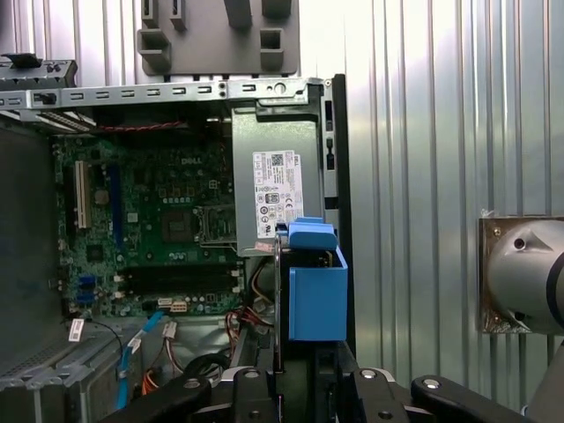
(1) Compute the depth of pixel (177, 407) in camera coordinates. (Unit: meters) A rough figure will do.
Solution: Estimated at 0.09 m.
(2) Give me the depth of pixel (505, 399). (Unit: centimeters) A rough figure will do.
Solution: Roughly 48 cm.
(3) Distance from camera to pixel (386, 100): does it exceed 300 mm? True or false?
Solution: True
